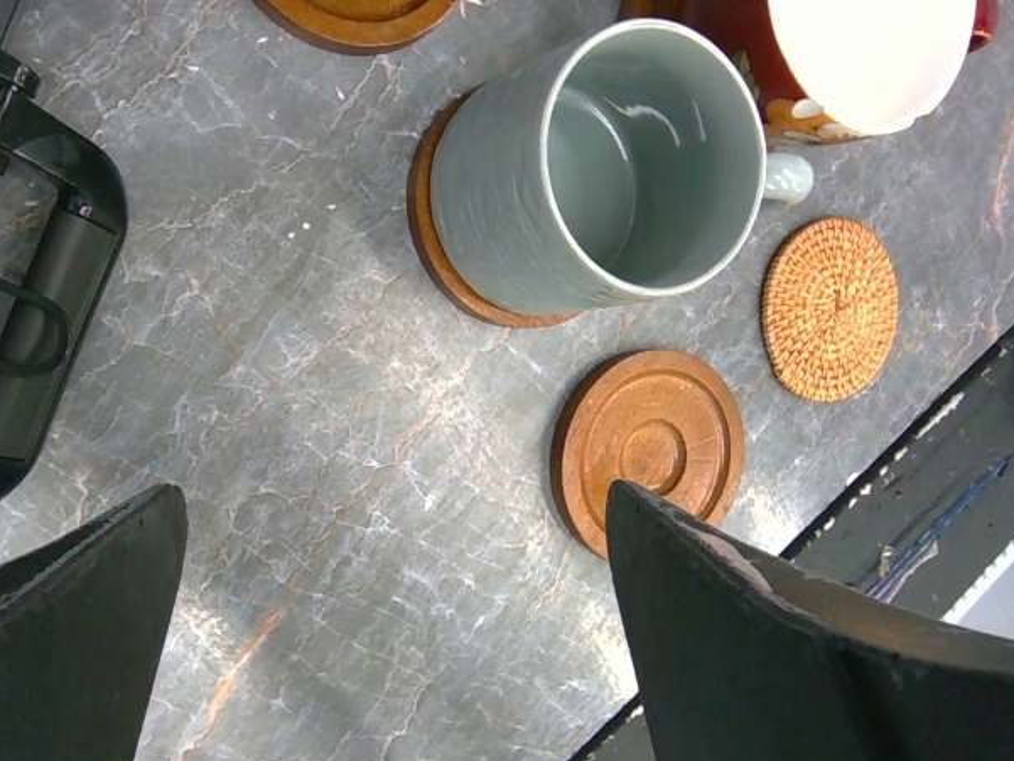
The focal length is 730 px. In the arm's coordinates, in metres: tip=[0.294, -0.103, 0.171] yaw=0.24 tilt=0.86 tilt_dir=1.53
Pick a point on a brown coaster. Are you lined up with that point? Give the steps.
Brown coaster: at (437, 257)
Going straight down, the gripper lands at: (276, 426)
Gap right in the image ≈ 0.068 m
Gap up in the image ≈ 0.071 m
Image right, in the arm's axes = (cos(yaw), sin(yaw)) = (cos(0.24), sin(0.24)) = (0.971, 0.238)
Image up, in the arm's axes = (-sin(yaw), cos(yaw)) = (-0.238, 0.971)
Move = gap right * image right + gap up * image up = 0.068 * (0.971, 0.238) + 0.071 * (-0.238, 0.971) = (0.049, 0.085) m
New position = tip + move = (0.294, -0.103) + (0.049, 0.085) = (0.343, -0.018) m
Distance to move = sqrt(0.049^2 + 0.085^2) = 0.098 m
Lined up (within 0.02 m)? 0.098 >= 0.02, so no
